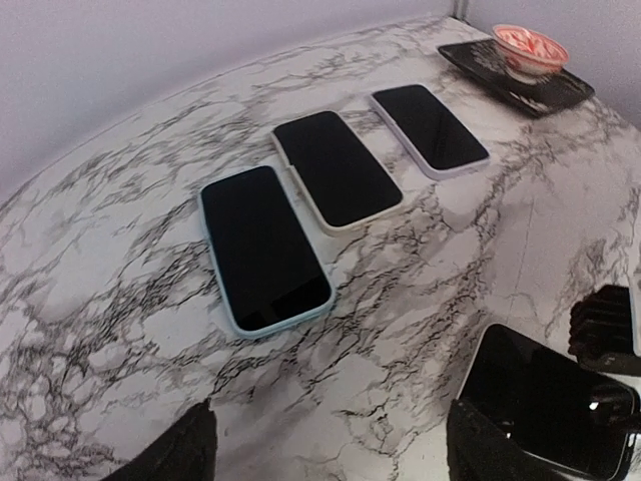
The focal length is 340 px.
> Using camera axes x forward, y left, z up, what displacement in cm would take the gripper's fingertips to the phone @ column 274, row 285?
(14.0, 3.7, 2.7)
